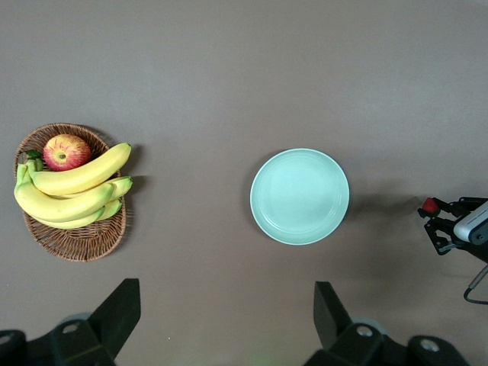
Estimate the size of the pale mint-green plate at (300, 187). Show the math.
Actual size ~ 19.8 cm
Edges: (250, 197), (348, 197)
Apparent size = 348 - 250 = 98 px
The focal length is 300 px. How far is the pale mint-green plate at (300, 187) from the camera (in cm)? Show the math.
Distance = focal length * actual size / apparent size = 300 * 19.8 / 98 = 60.6 cm
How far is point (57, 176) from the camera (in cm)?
51.7
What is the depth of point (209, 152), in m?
0.595
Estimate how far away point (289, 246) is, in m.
0.636
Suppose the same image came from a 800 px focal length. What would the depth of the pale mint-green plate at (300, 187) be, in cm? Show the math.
Distance = focal length * actual size / apparent size = 800 * 19.8 / 98 = 161.6 cm
